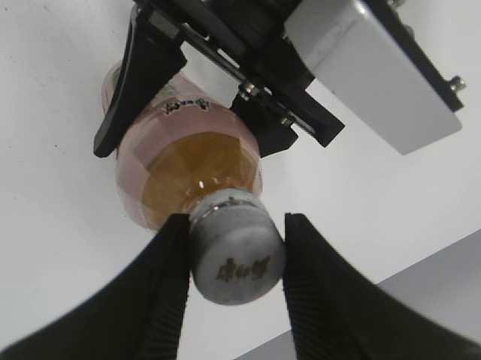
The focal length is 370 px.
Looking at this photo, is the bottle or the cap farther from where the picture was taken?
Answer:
The bottle
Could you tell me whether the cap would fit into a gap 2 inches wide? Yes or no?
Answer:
Yes
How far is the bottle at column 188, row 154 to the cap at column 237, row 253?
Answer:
1.8 inches
